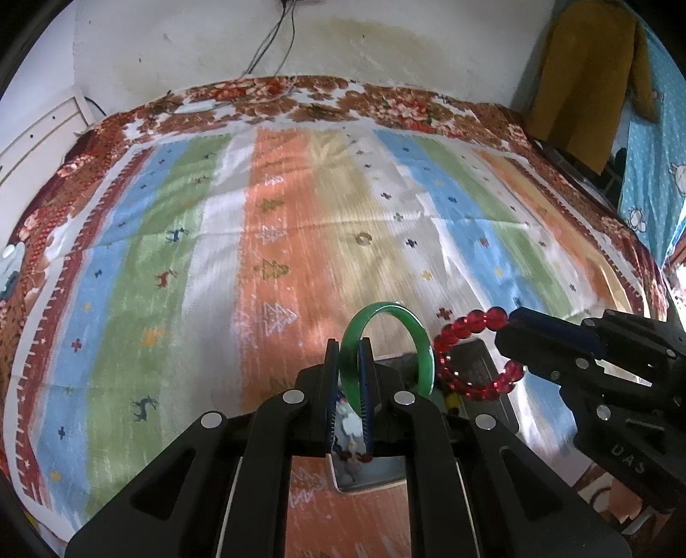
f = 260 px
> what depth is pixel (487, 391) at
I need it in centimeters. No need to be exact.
13cm
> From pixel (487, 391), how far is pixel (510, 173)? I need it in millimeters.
794mm
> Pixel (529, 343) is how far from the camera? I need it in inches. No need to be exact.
4in
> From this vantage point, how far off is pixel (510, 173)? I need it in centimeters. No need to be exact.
66cm
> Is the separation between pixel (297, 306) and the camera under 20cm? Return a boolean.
False
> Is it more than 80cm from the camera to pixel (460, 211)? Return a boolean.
False
